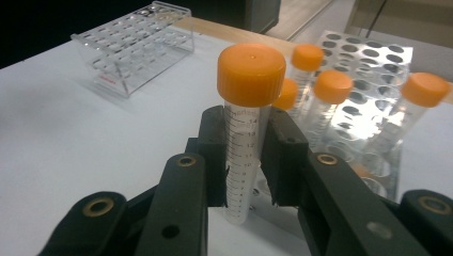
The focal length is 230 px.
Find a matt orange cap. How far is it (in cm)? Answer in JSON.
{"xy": [332, 88], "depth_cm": 13.1}
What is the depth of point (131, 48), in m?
0.30
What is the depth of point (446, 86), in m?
0.13
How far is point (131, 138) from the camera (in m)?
0.28
